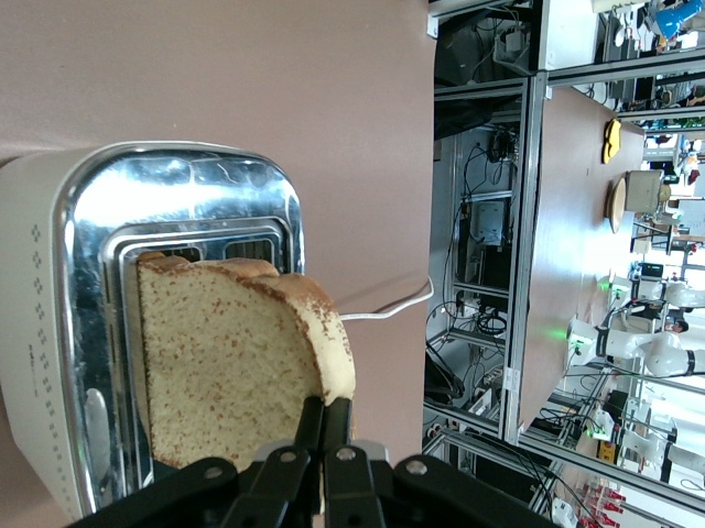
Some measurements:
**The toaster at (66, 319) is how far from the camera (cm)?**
19.3 centimeters

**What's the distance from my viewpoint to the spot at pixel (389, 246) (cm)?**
69.8 centimeters

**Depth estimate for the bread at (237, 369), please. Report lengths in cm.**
17.3 centimeters

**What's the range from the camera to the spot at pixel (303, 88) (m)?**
0.514 meters

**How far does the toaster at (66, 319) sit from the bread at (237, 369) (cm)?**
8.8 centimeters

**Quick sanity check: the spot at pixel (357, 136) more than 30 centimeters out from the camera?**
yes

